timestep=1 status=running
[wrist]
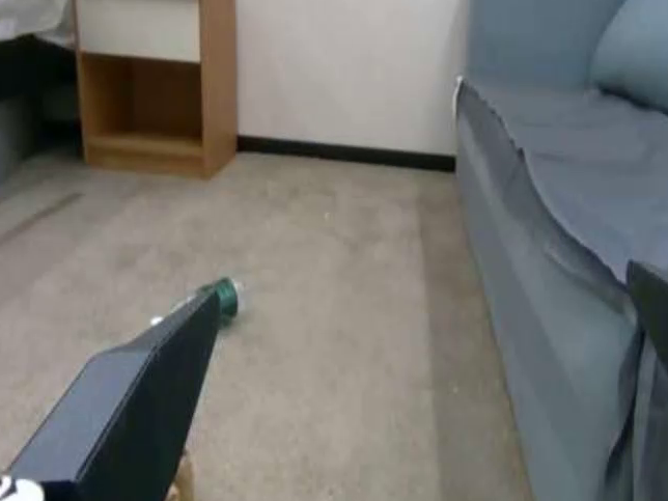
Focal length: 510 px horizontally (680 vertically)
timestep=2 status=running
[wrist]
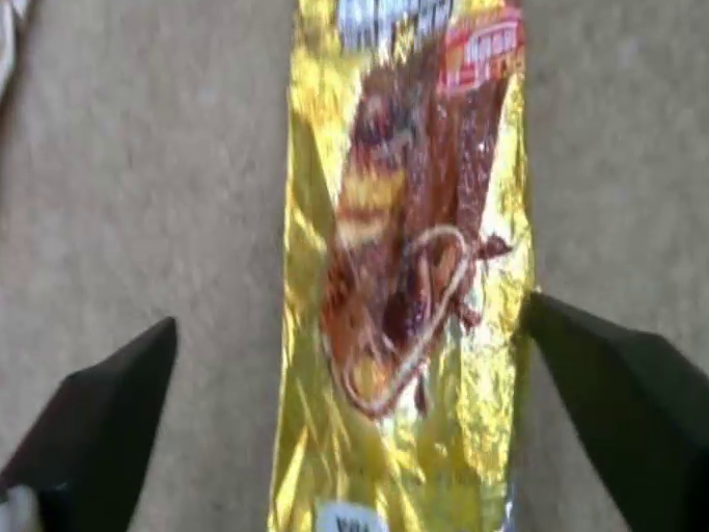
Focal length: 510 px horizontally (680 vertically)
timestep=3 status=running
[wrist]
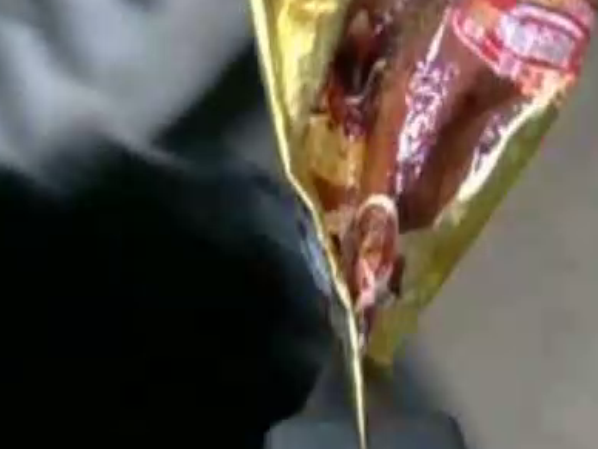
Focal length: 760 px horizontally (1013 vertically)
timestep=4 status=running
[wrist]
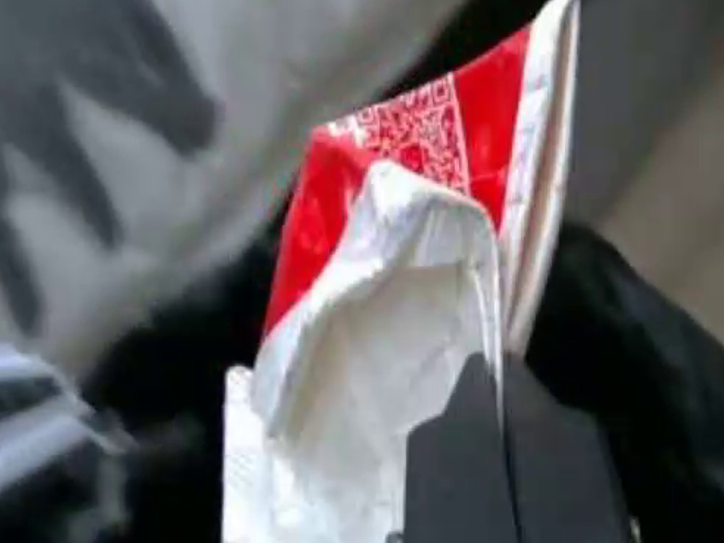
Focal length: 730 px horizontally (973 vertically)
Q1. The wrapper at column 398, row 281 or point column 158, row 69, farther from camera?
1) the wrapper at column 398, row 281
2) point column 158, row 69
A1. 2) point column 158, row 69

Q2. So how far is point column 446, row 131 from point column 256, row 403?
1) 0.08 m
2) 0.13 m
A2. 1) 0.08 m

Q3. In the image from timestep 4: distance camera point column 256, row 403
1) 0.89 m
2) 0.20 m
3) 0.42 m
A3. 2) 0.20 m

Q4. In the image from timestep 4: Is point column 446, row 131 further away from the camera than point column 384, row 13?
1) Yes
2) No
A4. 2) No

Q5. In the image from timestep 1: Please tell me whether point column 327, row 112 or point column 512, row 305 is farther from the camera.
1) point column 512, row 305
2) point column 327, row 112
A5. 2) point column 327, row 112

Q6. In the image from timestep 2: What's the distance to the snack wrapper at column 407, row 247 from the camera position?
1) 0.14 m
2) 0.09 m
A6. 1) 0.14 m

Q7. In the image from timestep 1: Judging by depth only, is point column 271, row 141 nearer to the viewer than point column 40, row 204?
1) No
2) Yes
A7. 1) No

